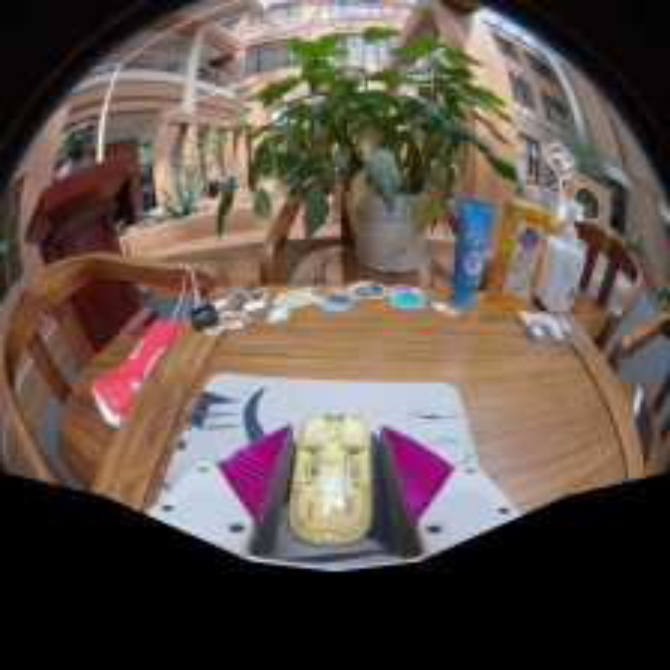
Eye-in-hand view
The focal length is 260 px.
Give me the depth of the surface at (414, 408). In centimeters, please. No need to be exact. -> Approximately 23 centimeters.
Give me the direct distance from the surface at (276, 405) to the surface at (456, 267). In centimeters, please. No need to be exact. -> ~30 centimeters
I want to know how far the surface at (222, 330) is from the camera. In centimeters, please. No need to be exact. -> The camera is 33 centimeters from the surface at (222, 330).
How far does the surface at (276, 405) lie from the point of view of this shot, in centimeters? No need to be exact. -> That's 24 centimeters.
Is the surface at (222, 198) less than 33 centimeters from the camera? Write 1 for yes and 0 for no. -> 0
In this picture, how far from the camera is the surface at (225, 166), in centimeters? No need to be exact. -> Looks like 471 centimeters.
